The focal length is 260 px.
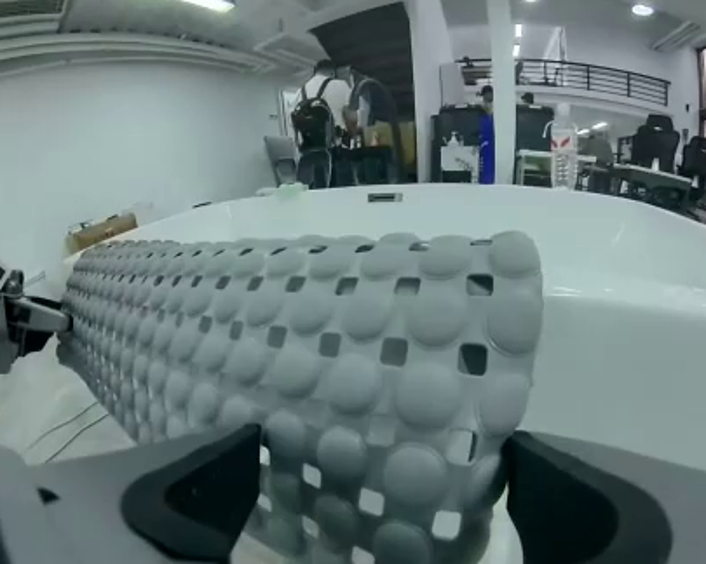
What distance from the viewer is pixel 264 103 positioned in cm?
398.8

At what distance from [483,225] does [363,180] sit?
2.536 m

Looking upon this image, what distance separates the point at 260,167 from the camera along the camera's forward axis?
416.6cm

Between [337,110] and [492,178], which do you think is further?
[337,110]

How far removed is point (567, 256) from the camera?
56.7 cm

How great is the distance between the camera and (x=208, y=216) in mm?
987

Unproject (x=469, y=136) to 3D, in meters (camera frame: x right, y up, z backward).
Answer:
(1.188, 1.564, -2.458)

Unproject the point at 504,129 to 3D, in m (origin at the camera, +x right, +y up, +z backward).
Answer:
(1.401, 1.499, -2.117)

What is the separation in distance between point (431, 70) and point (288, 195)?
327.5 cm

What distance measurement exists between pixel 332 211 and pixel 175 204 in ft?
10.471

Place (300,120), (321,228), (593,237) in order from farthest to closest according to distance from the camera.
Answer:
(300,120) → (321,228) → (593,237)

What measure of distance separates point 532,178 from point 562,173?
7.432 feet

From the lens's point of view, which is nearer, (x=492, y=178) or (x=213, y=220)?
(x=492, y=178)

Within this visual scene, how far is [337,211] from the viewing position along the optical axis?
33.56 inches

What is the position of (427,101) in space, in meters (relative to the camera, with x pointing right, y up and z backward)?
(0.837, 2.169, -2.768)

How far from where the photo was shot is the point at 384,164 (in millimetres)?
2761

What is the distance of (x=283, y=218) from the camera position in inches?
37.46

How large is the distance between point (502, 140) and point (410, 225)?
7.348 ft

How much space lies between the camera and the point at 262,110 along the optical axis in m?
3.994

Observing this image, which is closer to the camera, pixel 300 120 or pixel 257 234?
pixel 257 234

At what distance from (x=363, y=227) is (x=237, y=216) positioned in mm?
566

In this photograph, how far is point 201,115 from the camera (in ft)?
10.308

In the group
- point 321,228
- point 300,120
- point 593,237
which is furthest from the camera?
point 300,120
